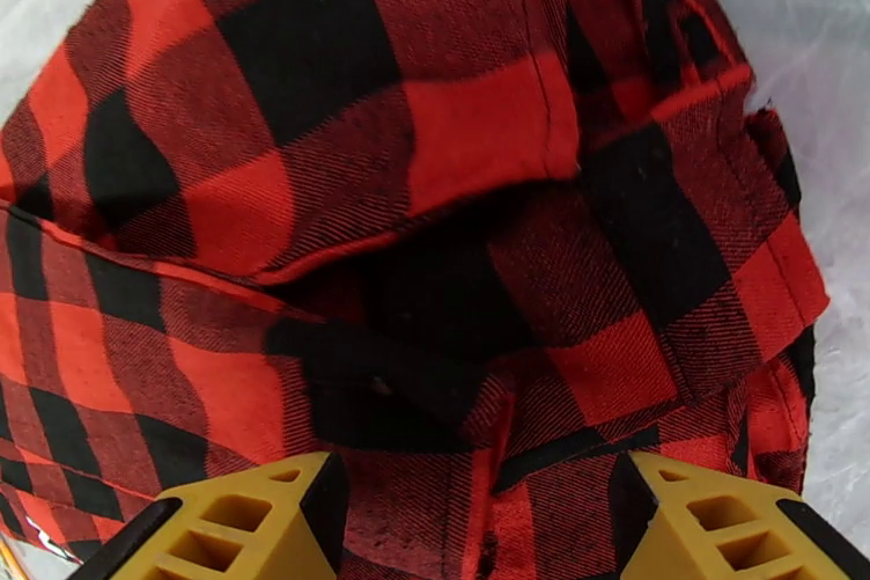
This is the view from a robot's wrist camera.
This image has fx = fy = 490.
What direction, left or right, puts the gripper in line with the shirt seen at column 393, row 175? Return JSON. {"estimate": "left"}
Before grasping, in my camera's picture, do I need to go up or down to point straight at the shirt? Return JSON. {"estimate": "up"}
Along the approach axis only, how far from the fingertips to the shirt, in mm? Return JSON. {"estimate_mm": 39}
